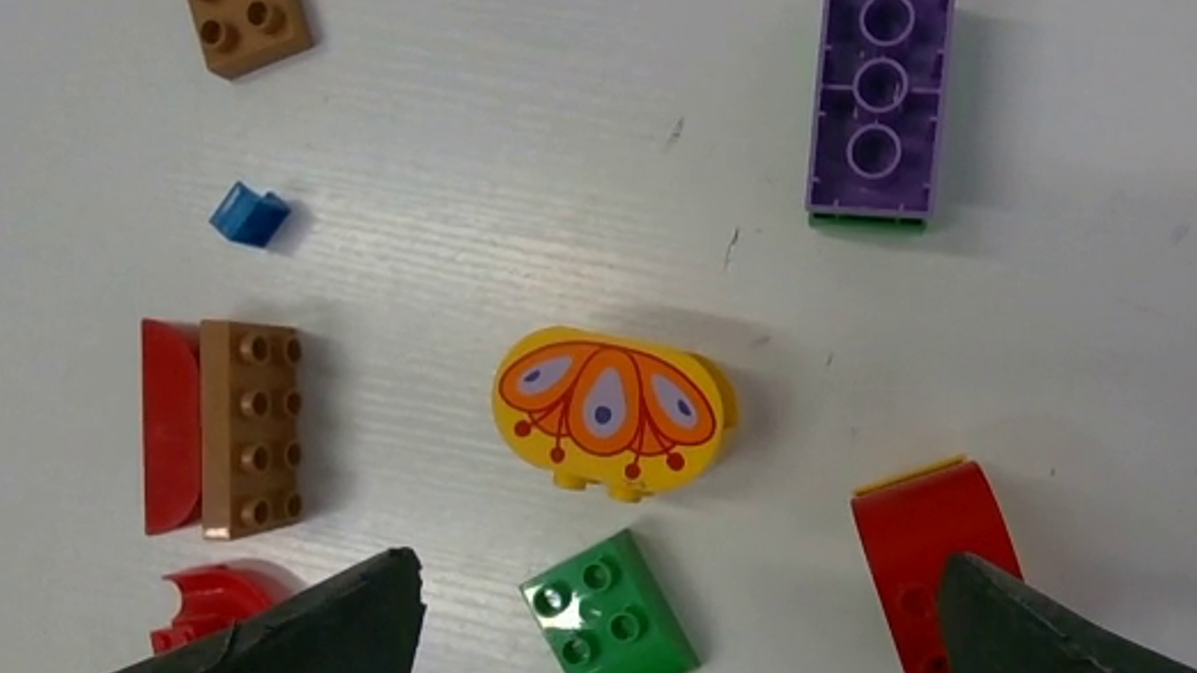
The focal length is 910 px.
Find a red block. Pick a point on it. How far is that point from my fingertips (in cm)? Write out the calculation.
Where the fingertips would meet: at (674, 571), depth: about 14.9 cm
Red block: at (168, 428), depth: about 25.9 cm
Ahead = object depth - fingertip depth = 25.9 - 14.9 = 11.0 cm
Right of the fingertips: about -15.0 cm
Down from the fingertips: about -2.7 cm
Straight-line distance = sqrt(ahead^2 + right^2 + down^2) = sqrt(11.0^2 + (-15.0)^2 + (-2.7)^2) = 18.8 cm
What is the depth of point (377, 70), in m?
0.273
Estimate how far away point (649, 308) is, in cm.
26.5
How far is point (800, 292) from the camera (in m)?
0.258
